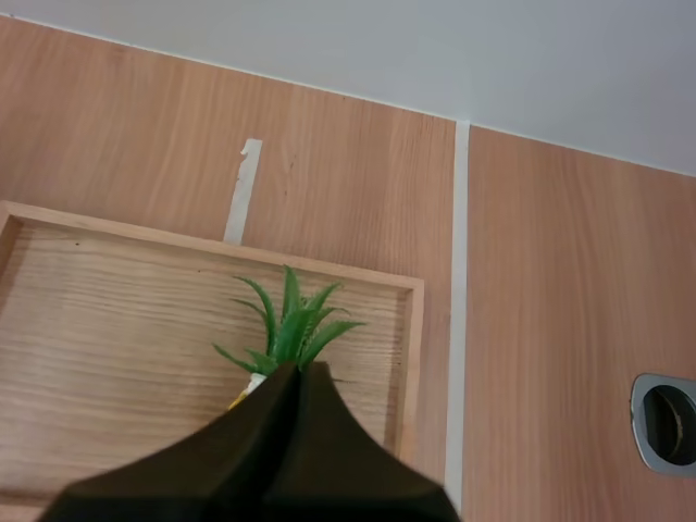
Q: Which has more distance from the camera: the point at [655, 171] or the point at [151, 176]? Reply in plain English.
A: Farther: the point at [655, 171]
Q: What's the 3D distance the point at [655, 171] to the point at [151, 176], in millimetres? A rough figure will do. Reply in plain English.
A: Roughly 424 millimetres.
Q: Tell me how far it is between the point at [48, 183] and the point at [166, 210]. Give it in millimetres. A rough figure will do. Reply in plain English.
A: It's about 77 millimetres.
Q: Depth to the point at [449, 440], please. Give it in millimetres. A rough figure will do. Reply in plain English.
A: About 273 millimetres.
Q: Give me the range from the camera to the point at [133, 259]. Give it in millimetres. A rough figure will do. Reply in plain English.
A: Approximately 261 millimetres.
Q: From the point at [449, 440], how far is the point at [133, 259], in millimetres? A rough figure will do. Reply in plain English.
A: That's roughly 232 millimetres.
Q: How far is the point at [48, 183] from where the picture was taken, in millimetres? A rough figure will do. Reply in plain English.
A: Somewhere near 274 millimetres.
